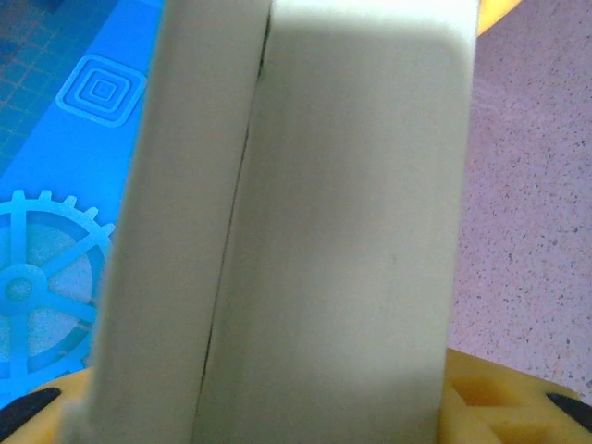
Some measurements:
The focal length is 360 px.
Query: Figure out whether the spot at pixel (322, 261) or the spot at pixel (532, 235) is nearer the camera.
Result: the spot at pixel (322, 261)
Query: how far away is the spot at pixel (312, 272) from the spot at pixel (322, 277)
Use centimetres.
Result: ~0.2cm
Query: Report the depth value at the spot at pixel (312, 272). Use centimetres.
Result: ~6.1cm
